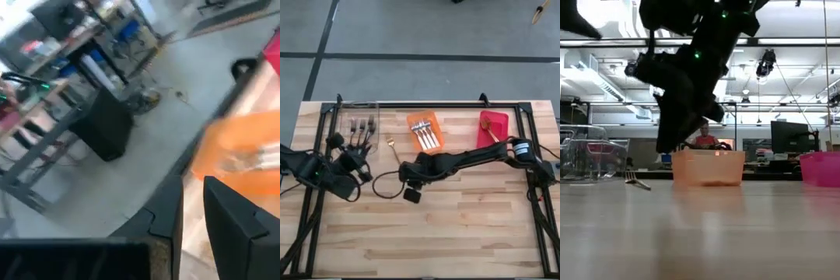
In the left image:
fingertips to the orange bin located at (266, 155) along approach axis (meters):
0.301
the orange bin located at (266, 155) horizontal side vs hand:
right
